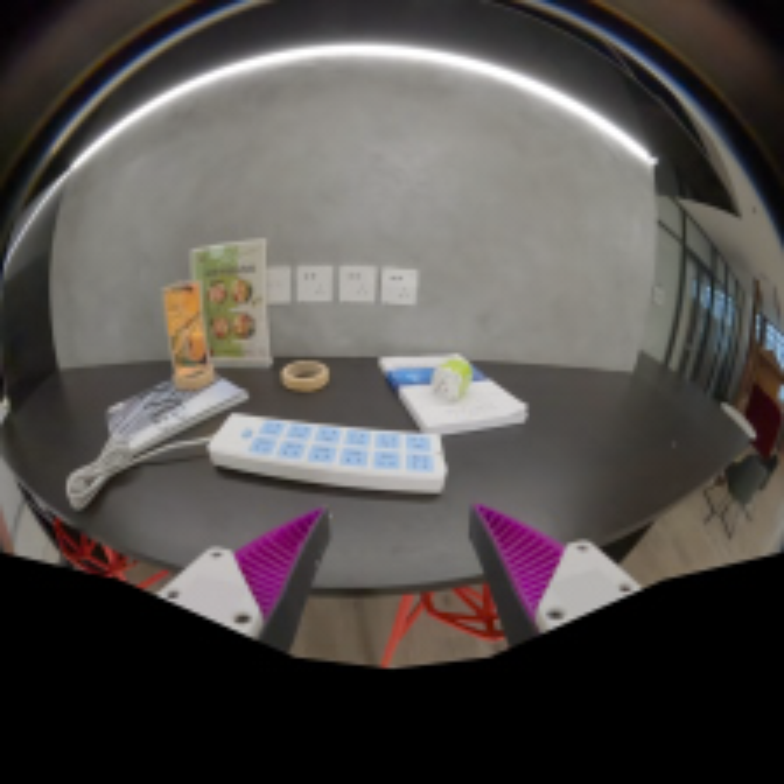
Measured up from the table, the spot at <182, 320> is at 15.8 cm.
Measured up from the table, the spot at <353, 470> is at 3.2 cm.
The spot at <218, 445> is 3.8 cm above the table.
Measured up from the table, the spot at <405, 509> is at 0.0 cm.
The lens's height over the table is 28.7 cm.
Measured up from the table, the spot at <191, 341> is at 10.9 cm.
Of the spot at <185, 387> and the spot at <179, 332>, the spot at <185, 387> is lower.
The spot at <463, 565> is 0.0 cm above the table.
